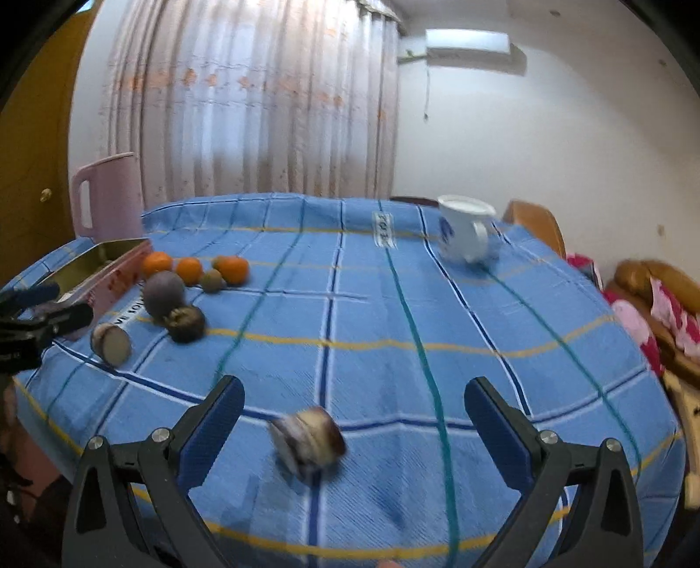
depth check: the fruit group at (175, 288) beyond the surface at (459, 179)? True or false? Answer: False
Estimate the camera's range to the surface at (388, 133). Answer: Approx. 215.3 cm
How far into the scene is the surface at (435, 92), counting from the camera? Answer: Approx. 190.4 cm
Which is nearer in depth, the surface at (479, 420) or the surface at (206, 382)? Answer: The surface at (479, 420)
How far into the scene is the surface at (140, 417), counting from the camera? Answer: Approx. 12.8 cm
